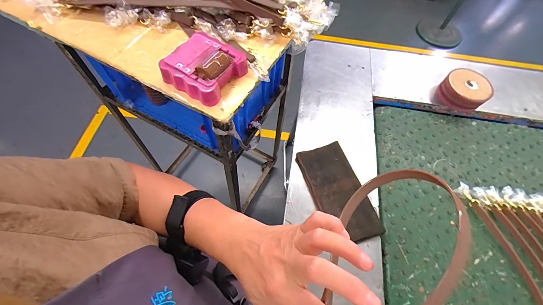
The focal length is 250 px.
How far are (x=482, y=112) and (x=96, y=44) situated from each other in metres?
0.973

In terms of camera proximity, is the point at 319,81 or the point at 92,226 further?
the point at 319,81

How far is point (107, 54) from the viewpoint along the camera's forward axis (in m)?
0.441

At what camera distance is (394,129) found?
2.272 ft

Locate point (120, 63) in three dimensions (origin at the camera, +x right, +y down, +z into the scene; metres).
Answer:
(-0.265, -0.156, 0.432)

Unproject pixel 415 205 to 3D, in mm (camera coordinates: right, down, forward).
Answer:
(343, 126, 588)

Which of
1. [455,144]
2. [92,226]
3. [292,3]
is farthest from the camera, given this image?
[455,144]

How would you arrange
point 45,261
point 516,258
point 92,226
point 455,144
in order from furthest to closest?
point 455,144 > point 516,258 > point 92,226 > point 45,261

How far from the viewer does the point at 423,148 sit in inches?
25.99

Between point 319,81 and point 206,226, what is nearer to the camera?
point 206,226

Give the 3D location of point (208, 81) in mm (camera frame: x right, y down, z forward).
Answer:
(-99, -112, 388)

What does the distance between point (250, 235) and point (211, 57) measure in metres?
0.291

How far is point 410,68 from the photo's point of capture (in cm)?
79.7

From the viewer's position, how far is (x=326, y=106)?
0.700 meters

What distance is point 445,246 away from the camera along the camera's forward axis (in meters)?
0.546

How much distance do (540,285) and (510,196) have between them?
0.622ft

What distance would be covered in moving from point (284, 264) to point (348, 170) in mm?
400

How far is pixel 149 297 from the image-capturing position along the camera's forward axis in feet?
0.657

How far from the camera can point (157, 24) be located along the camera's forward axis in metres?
0.469

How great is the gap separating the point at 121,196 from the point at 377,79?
2.459ft

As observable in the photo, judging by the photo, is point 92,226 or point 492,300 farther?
point 492,300

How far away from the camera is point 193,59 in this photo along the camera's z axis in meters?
0.403

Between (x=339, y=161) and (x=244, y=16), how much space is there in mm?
380
